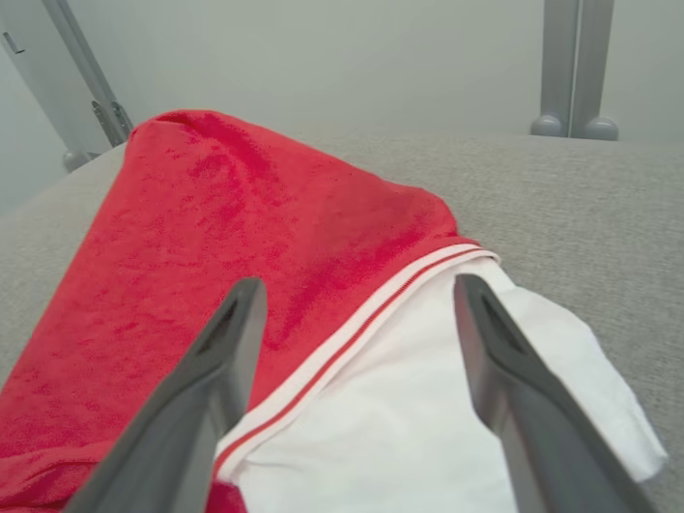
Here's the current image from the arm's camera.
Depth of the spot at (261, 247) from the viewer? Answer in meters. 0.23 meters
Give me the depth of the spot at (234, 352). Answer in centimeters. 9 centimeters
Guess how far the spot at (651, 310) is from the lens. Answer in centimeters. 20 centimeters
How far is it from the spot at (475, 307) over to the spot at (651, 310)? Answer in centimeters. 15 centimeters
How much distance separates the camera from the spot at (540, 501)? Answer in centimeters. 6 centimeters
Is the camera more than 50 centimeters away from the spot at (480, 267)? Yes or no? no
